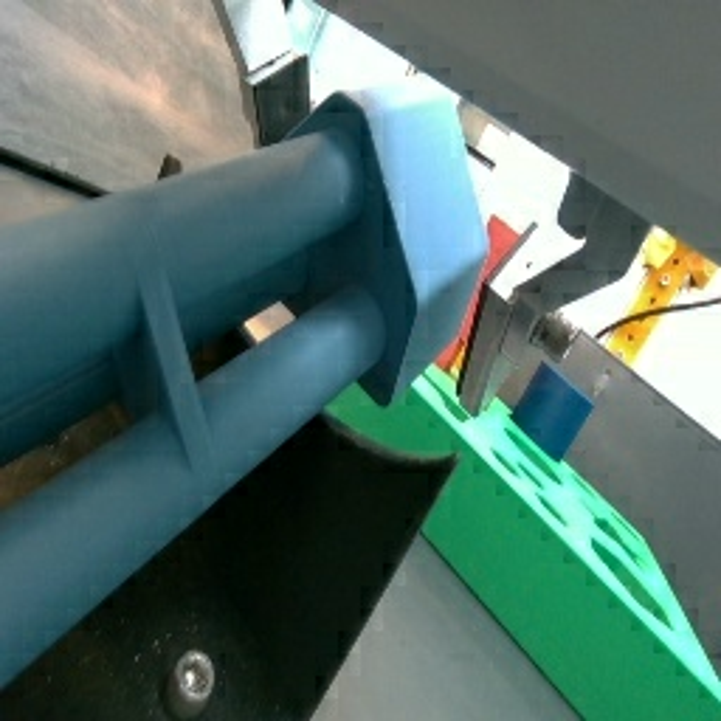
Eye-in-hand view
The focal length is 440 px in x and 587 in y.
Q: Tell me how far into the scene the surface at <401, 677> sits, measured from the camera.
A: 163 millimeters
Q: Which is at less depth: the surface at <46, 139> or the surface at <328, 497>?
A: the surface at <328, 497>
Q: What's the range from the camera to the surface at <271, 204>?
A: 101 millimeters
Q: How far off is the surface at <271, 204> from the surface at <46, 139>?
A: 259 millimeters
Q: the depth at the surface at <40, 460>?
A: 123 millimeters
